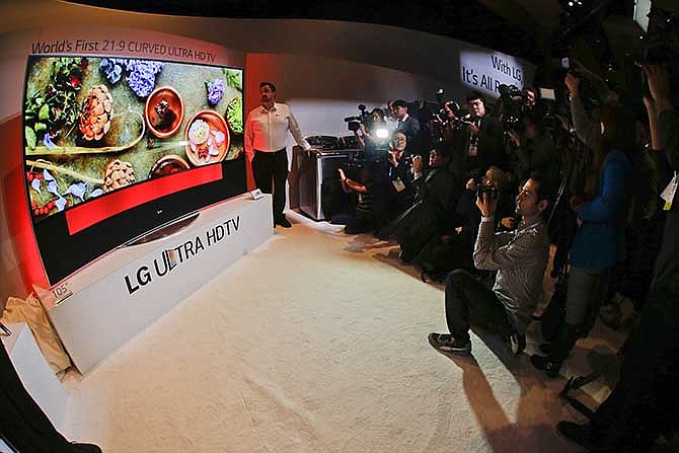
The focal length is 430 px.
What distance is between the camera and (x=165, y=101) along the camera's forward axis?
359 cm

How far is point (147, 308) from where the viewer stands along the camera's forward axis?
3039mm

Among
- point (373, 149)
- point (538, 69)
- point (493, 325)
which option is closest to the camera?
point (493, 325)

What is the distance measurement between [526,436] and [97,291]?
2.48 meters

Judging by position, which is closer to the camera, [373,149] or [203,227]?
[203,227]

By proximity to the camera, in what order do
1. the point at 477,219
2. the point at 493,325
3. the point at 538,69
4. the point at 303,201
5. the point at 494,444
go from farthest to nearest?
the point at 538,69 > the point at 303,201 > the point at 477,219 > the point at 493,325 > the point at 494,444

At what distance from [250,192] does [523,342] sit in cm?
340

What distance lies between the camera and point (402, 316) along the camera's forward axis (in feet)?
10.4

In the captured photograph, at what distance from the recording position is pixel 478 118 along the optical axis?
4086mm

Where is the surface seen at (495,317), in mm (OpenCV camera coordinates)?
(868, 509, 2426)

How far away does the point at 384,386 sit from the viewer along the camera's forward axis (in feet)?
7.89

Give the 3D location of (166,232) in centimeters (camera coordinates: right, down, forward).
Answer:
(-141, 5, 355)

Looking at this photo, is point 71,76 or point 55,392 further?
point 71,76

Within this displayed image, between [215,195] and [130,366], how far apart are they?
2.13m

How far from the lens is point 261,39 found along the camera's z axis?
5082 millimetres

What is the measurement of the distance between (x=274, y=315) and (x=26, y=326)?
1479mm

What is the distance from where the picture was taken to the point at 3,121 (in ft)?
8.02

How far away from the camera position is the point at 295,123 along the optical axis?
516 centimetres

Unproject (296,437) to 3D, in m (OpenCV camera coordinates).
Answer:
(-0.20, 1.00, 2.06)

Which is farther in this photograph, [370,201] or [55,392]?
[370,201]

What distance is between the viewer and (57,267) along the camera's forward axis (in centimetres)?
271

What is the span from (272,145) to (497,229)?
2.66 metres

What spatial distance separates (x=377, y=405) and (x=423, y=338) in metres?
0.73
